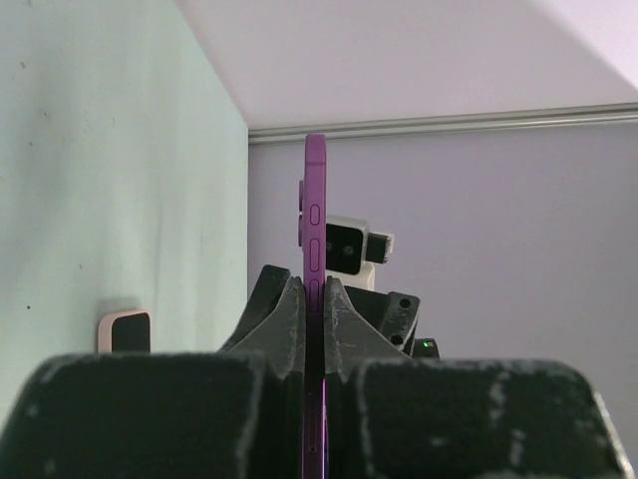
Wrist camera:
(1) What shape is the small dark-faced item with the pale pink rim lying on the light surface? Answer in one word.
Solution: Rectangular
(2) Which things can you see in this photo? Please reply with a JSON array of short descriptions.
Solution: ["slim purple phone-like object seen edge-on", "black gripper fingers", "small pale pink item with a dark face", "black and white device in the background", "pale green surface", "pale wall", "metallic strip along the wall"]
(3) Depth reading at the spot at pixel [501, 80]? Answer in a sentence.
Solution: The camera is separated from the spot at pixel [501, 80] by 706 millimetres.
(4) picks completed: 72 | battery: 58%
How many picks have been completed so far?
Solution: 72 picks
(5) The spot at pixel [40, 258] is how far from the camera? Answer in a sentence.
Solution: In this image, the depth of the spot at pixel [40, 258] is roughly 281 millimetres.
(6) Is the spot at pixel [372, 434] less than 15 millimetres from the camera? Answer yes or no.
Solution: No
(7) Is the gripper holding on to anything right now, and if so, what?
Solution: Yes, it is holding a slim purple object that looks like a phone seen edge-on.
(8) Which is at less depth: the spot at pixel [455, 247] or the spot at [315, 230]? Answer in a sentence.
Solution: Of the spot at pixel [455, 247] and the spot at [315, 230], the lower depth value goes to the spot at [315, 230].
